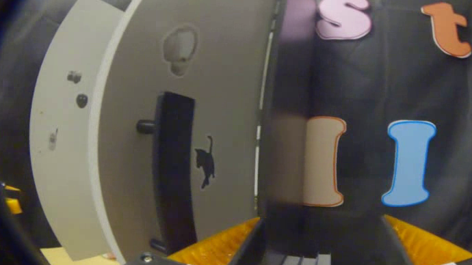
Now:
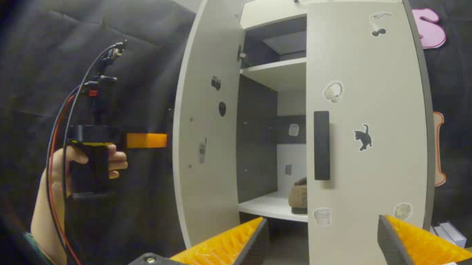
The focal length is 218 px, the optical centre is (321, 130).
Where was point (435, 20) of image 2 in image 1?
[363, 7]
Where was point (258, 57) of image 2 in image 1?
hidden
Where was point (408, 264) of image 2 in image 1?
on the gripper
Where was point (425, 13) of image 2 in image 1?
out of view
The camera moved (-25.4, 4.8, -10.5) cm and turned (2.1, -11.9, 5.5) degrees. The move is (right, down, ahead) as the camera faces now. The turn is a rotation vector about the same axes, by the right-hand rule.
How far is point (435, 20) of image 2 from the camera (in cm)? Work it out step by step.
Match in image 1: (363, 7)
Lens distortion: too large to triangulate
Depth by eye ≈ 74.5 cm
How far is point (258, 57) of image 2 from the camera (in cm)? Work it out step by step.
Match in image 1: hidden, so can't triangulate
Depth by eye ≈ 69.3 cm
